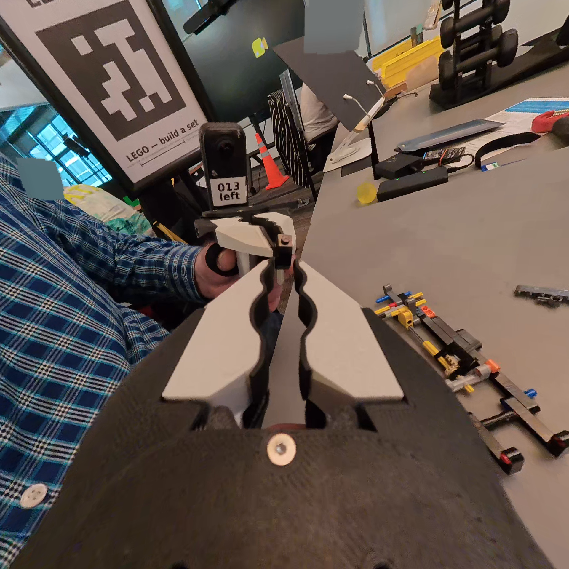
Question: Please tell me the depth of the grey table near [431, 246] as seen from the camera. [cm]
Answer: I'd say 34.2cm.

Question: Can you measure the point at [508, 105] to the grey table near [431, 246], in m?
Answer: About 0.615m.

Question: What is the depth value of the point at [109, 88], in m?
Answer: Around 0.412m.

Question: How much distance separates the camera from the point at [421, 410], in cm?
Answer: It's 6.1cm away.

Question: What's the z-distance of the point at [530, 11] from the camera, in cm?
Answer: The camera is 303.2cm from the point at [530, 11].

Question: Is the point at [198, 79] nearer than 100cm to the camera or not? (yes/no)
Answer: yes

